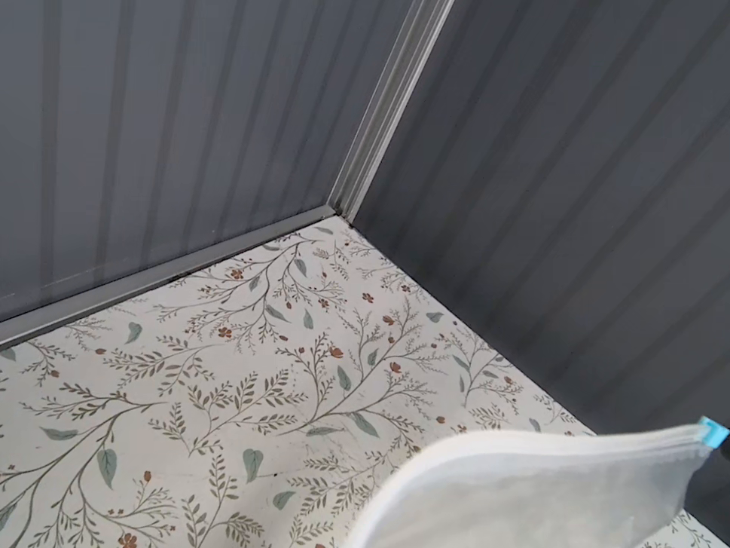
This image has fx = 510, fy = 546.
Estimate the camera's range to point column 1, row 234.
A) 39cm B) 21cm C) 12cm
Answer: A)
Tell me which of point column 102, row 133 and point column 331, row 69 sits nearer to the lens.
A) point column 102, row 133 B) point column 331, row 69
Answer: A)
Say whether point column 388, row 162 is located less than 200cm from the camera that shot this.
A) Yes B) No
Answer: A)
how far away is point column 1, row 234 from point column 102, row 133
A) 11cm B) 7cm C) 4cm D) 2cm
Answer: A)
Can you tell how much farther the camera is from point column 279, row 476 than from point column 59, row 13?
A) 19cm B) 9cm
Answer: B)
